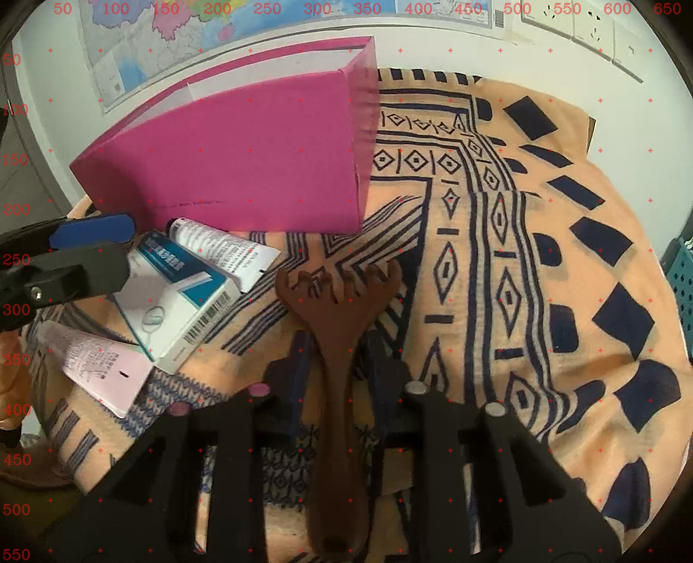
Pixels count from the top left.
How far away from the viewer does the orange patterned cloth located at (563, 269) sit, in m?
0.133 m
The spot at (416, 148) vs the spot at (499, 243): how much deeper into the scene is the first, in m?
0.091 m
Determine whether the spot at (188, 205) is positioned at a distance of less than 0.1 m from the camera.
no
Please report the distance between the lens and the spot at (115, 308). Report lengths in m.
0.162 m
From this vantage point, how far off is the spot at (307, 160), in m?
0.135 m
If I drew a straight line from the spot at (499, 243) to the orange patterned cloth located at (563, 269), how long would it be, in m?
0.054 m
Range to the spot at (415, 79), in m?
0.274 m
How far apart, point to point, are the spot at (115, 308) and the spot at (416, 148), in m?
0.318 m
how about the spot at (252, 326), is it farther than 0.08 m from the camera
yes
